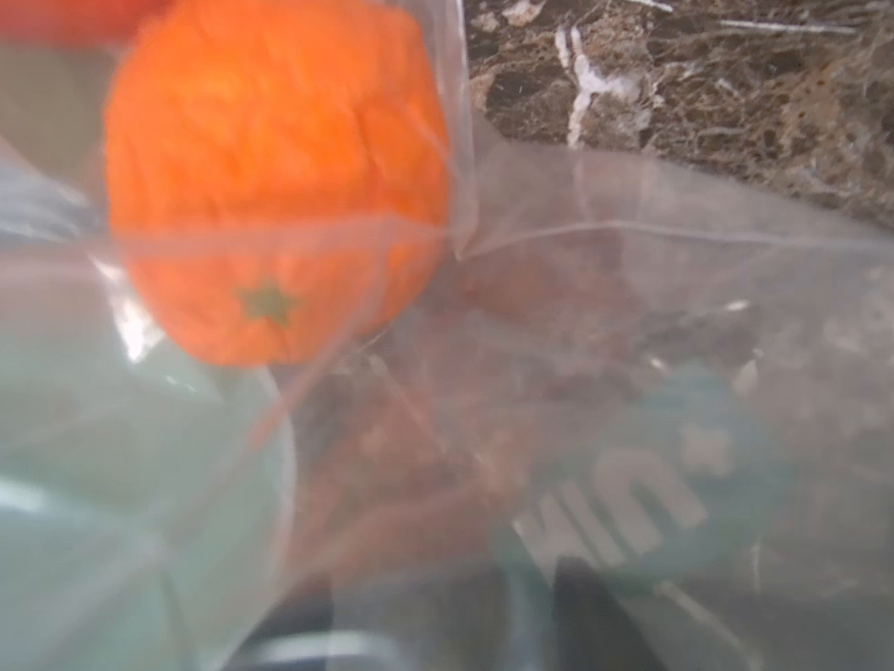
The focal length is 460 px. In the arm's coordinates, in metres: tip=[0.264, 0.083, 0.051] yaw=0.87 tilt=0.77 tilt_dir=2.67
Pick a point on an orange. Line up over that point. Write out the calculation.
Orange: at (278, 145)
Spot straight below the gripper: (476, 551)
Offset right in the picture ≈ -0.024 m
Offset up in the picture ≈ 0.075 m
Picture right, in the arm's axes = (cos(yaw), sin(yaw)) = (cos(0.87), sin(0.87)) = (0.645, 0.764)
Picture up, in the arm's axes = (-sin(yaw), cos(yaw)) = (-0.764, 0.645)
Move = offset right · picture right + offset up · picture up = -0.024 · (0.645, 0.764) + 0.075 · (-0.764, 0.645) = (-0.073, 0.030) m
Goal = tip + move = (0.264, 0.083) + (-0.073, 0.030) = (0.191, 0.113) m
Length of the move = √((-0.073)² + 0.030²) = 0.079 m
Lined up to begin with (within 0.02 m)? 0.079 ≥ 0.02, so no
